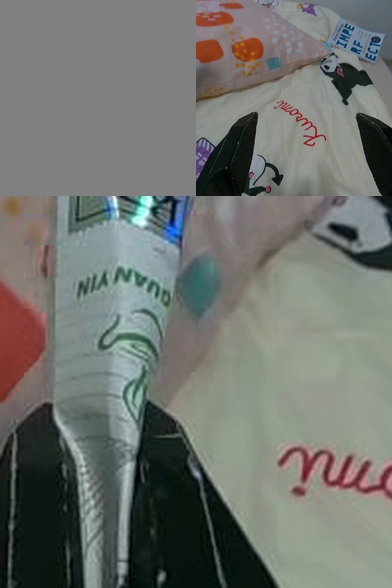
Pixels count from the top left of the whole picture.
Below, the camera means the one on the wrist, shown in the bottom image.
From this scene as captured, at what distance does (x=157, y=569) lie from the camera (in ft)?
0.247

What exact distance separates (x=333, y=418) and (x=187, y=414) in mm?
82

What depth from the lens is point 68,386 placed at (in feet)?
0.333

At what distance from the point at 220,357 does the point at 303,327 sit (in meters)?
0.060

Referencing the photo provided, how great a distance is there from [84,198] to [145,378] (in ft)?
0.095

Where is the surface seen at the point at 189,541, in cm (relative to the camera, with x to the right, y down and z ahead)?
(-0.1, 1.4, 7.8)

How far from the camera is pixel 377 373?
0.498 m

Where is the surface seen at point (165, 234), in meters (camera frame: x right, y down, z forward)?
(-0.004, -0.021, 0.112)

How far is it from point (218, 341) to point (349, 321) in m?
0.083

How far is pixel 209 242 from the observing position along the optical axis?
0.454 metres

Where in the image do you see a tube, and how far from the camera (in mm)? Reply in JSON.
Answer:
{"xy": [141, 212], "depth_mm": 111}

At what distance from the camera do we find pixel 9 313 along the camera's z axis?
0.335m

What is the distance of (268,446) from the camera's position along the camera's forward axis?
0.454m

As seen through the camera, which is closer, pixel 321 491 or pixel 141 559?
pixel 141 559

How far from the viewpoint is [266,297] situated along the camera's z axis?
0.523 m

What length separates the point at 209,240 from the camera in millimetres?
455
